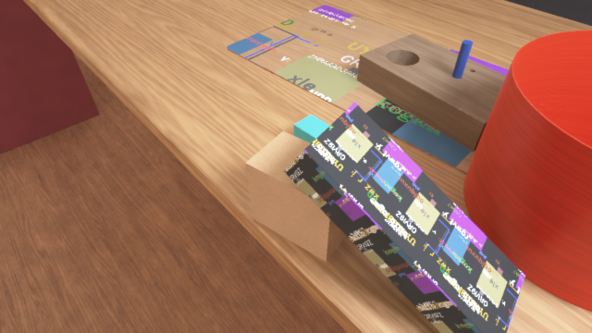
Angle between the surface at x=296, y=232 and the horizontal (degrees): 90 degrees
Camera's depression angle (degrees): 44 degrees
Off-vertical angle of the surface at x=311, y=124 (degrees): 90 degrees
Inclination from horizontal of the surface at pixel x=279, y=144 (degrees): 0 degrees
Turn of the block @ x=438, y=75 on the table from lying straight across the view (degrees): 53 degrees
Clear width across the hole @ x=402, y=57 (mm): 44 millimeters
